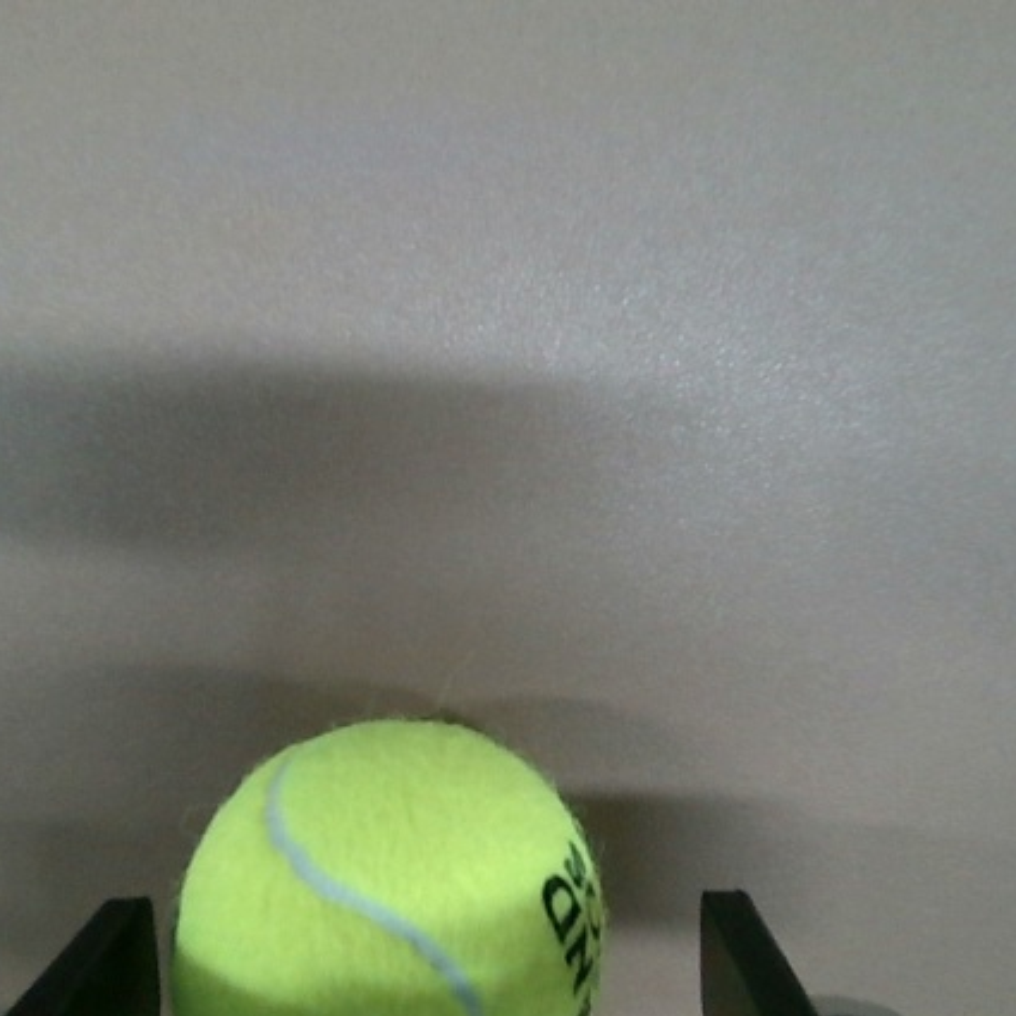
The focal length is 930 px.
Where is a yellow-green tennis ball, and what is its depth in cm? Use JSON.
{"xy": [386, 950], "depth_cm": 11.8}
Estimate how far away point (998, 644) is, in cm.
17.2
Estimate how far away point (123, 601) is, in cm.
16.7
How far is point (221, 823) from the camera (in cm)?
13.5
